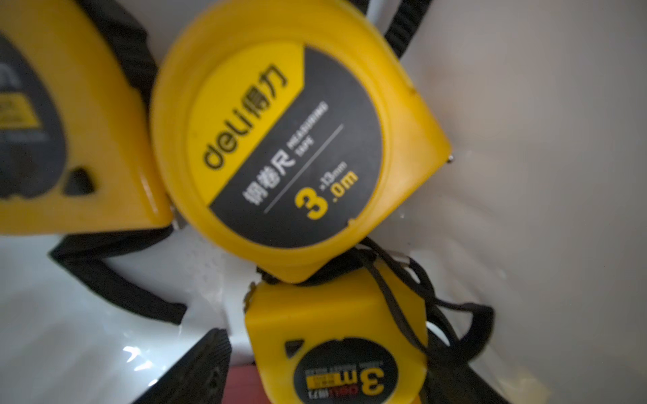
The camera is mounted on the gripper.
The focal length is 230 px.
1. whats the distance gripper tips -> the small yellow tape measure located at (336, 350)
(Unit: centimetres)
Approximately 2.7 centimetres.
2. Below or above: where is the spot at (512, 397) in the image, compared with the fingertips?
In the image, the spot at (512, 397) is below the fingertips.
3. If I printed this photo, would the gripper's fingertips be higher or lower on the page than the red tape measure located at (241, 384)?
In the photo, the gripper's fingertips appear higher than the red tape measure located at (241, 384).
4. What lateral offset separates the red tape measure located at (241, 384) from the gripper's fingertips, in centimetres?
My estimate is 3.5 centimetres to the left.
